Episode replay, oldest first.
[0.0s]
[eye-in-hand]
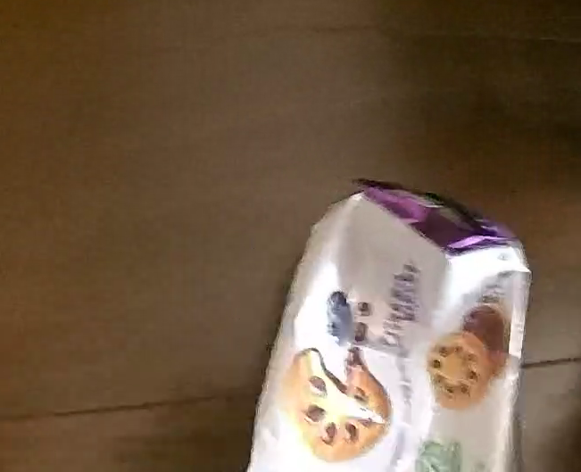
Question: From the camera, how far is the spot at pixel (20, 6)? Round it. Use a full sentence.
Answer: Along the camera's viewing axis, the spot at pixel (20, 6) is 23 cm out.

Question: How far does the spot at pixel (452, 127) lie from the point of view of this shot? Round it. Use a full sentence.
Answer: From the lens, the spot at pixel (452, 127) is about 24 cm away.

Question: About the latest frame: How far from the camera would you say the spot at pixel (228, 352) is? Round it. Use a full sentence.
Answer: The range from the camera to the spot at pixel (228, 352) is 21 cm.

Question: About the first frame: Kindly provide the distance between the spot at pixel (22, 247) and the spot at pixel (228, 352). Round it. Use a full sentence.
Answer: The straight-line distance between the spot at pixel (22, 247) and the spot at pixel (228, 352) is 8 cm.

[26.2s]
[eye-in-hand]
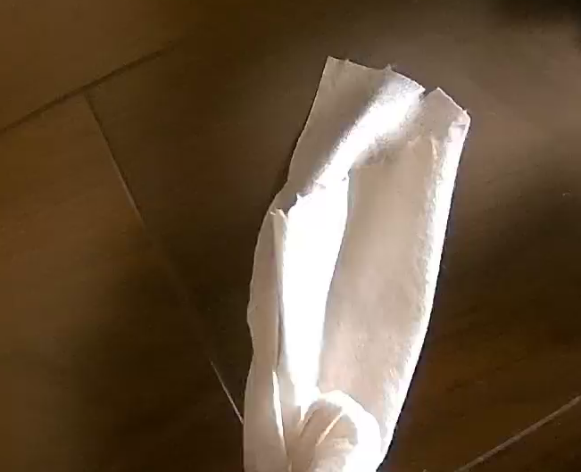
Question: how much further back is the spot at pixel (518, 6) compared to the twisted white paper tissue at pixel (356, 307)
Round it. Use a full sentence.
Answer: The difference in camera distance, the spot at pixel (518, 6) minus the twisted white paper tissue at pixel (356, 307), is 7 cm.

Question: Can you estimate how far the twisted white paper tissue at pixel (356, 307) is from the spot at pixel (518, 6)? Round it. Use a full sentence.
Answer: The twisted white paper tissue at pixel (356, 307) lies at a distance from the spot at pixel (518, 6) of about 13 cm.

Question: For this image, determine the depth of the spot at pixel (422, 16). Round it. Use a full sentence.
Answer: The spot at pixel (422, 16) is at a depth of 21 cm.

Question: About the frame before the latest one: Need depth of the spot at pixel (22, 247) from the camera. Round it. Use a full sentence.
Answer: The scene depth at the spot at pixel (22, 247) is 21 cm.

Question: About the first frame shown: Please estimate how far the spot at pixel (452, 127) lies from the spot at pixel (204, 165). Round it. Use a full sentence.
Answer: The Euclidean distance from the spot at pixel (452, 127) to the spot at pixel (204, 165) measures 9 cm.

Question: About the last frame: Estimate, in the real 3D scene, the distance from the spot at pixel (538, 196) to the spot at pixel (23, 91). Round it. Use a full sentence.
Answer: Going straight from the spot at pixel (538, 196) to the spot at pixel (23, 91) covers 17 cm.

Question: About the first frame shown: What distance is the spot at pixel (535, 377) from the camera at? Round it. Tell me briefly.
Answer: The depth of the spot at pixel (535, 377) is 22 cm.

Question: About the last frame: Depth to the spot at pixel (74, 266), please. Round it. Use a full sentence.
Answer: In camera coordinates, the spot at pixel (74, 266) has a depth of 19 cm.

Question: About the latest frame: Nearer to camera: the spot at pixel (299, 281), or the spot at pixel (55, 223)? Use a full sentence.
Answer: Of the spot at pixel (299, 281) and the spot at pixel (55, 223), nearest the camera position is the spot at pixel (299, 281).

